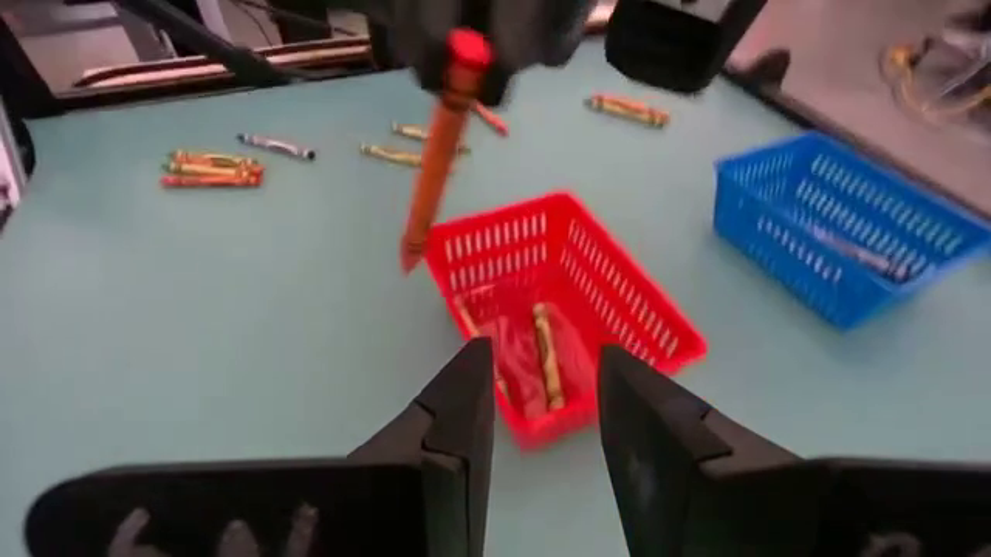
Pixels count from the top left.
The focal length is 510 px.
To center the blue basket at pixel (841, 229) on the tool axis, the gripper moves 26.6 cm right and 4.8 cm down.
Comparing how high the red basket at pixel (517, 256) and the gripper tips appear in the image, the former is higher.
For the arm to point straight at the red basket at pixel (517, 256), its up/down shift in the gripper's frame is 5.4 cm down.
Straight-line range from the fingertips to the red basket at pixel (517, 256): 25.5 cm.
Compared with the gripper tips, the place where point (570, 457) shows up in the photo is lower.
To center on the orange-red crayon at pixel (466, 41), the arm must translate left.
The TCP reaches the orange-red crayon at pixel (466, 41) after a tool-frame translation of 1.8 cm left, 6.5 cm up and 1.3 cm forward.
